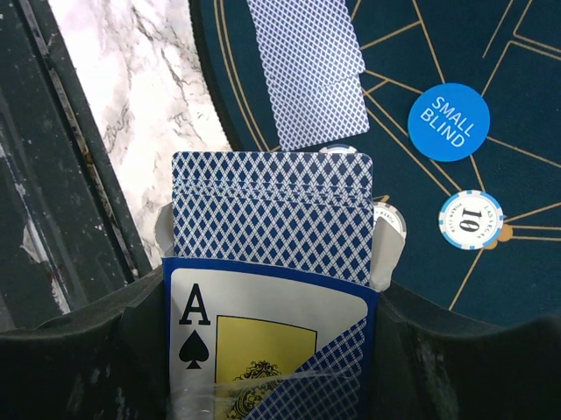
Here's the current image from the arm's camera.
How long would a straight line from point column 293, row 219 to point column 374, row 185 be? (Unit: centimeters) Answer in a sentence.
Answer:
They're about 15.4cm apart.
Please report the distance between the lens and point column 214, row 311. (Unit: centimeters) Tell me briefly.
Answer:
Roughly 10.4cm from the viewpoint.
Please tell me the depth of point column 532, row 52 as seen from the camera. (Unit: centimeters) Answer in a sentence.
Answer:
Point column 532, row 52 sits about 21.4cm away.
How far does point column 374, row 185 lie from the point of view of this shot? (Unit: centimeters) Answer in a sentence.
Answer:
It's about 23.9cm away.
